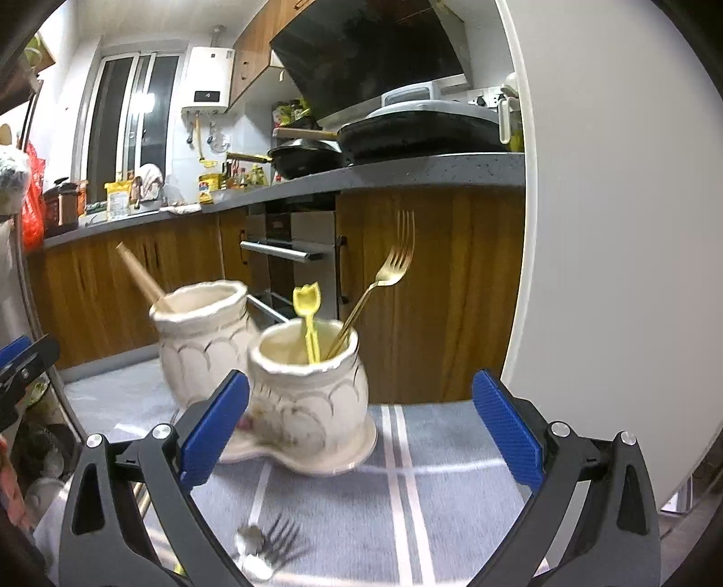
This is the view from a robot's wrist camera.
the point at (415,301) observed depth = 0.478 m
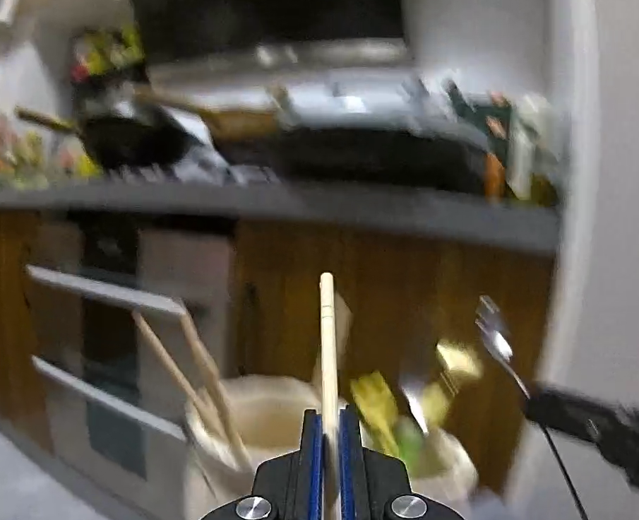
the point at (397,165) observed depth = 0.506 m
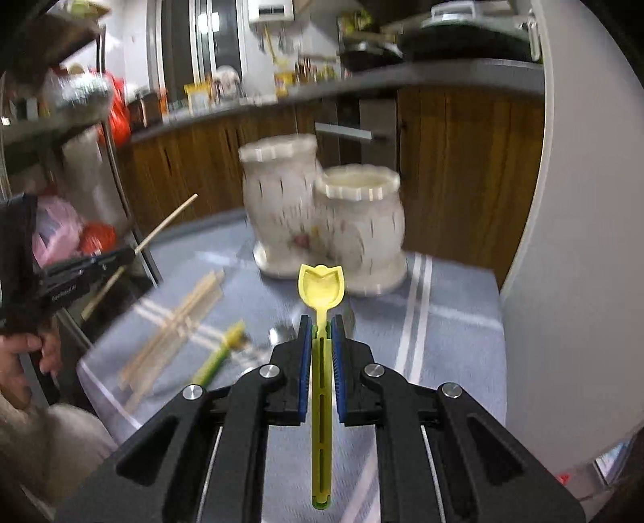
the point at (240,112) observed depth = 1.237 m
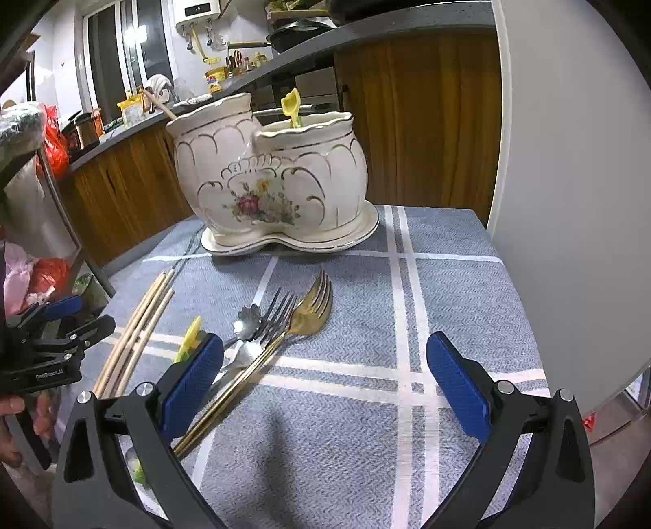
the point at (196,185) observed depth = 0.183 m
